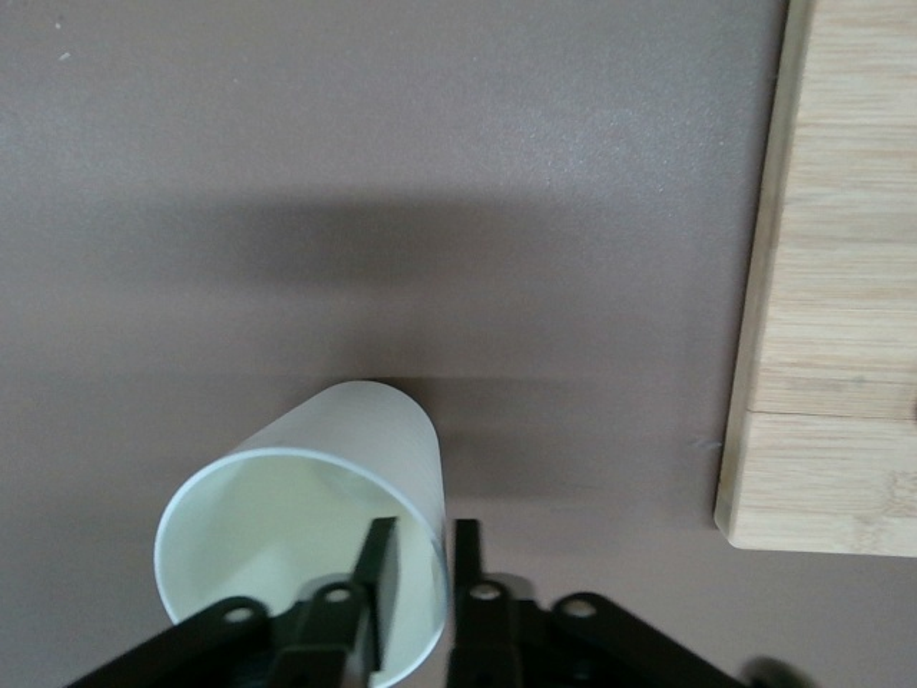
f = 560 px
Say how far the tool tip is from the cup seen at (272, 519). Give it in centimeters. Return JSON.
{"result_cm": 5.6}
